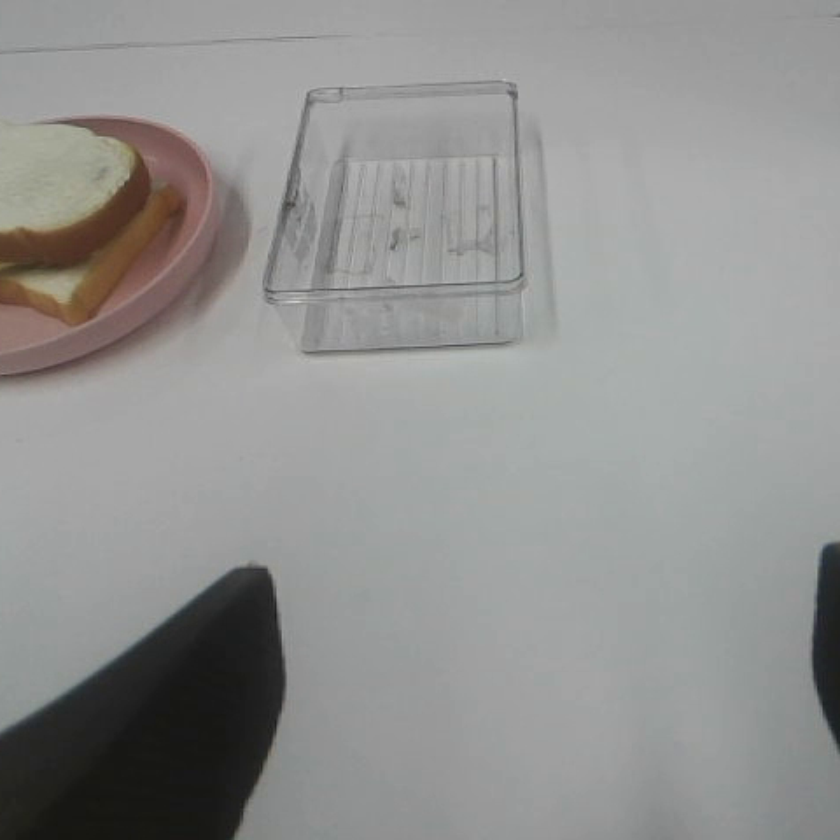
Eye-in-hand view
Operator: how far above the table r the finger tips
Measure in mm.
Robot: 241
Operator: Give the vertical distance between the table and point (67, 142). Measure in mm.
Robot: 57
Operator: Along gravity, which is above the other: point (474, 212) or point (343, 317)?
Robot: point (343, 317)
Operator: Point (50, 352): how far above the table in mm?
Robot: 20
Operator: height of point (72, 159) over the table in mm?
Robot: 55
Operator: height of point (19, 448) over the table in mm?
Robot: 0
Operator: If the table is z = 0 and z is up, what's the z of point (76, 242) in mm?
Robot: 41
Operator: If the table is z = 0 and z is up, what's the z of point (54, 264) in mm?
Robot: 29
